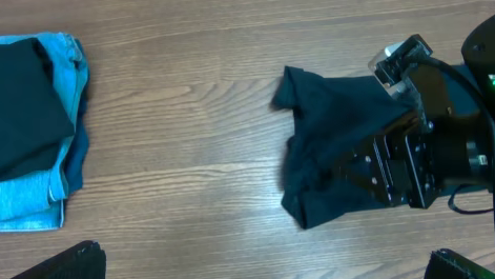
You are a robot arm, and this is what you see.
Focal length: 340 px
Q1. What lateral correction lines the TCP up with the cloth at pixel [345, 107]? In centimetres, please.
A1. It's 11.3 centimetres right.

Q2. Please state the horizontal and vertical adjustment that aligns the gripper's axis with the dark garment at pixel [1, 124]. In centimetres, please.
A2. It's 29.9 centimetres left and 8.0 centimetres down in the gripper's frame.

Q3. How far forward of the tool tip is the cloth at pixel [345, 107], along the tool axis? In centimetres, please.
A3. 40.3 centimetres.

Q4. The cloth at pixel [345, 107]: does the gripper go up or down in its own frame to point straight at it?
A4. In the end effector's frame, pointing straight at the cloth at pixel [345, 107] requires the gripper to move down.

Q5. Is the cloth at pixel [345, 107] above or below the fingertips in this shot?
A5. The cloth at pixel [345, 107] appears above the fingertips in the shot.

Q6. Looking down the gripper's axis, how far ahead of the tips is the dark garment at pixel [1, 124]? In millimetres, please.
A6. 276 millimetres more.

